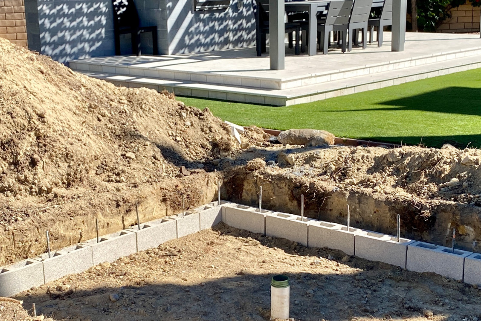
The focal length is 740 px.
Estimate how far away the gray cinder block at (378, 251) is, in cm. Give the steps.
Endpoints: (354, 242), (406, 254)
Real size ~ 38.2 cm
Size in pixels = sqrt((406 - 354)**2 + (254 - 242)**2) = 53 px
Distance = focal length * real size / size in pixels = 740 * 38.2 / 53 = 533.4 cm
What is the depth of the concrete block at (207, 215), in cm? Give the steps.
Endpoints: (209, 203), (209, 228)
Real size ~ 21.8 cm
Size in pixels = 228 - 203 = 25 px
Distance = focal length * real size / size in pixels = 740 * 21.8 / 25 = 645.3 cm
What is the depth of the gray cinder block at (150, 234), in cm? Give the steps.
Endpoints: (134, 240), (177, 227)
Real size ~ 36.0 cm
Size in pixels = sqrt((177 - 134)**2 + (240 - 227)**2) = 45 px
Distance = focal length * real size / size in pixels = 740 * 36.0 / 45 = 592.0 cm
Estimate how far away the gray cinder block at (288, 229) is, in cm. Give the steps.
Endpoints: (265, 221), (307, 233)
Real size ~ 35.4 cm
Size in pixels = sqrt((307 - 265)**2 + (233 - 221)**2) = 44 px
Distance = focal length * real size / size in pixels = 740 * 35.4 / 44 = 595.4 cm
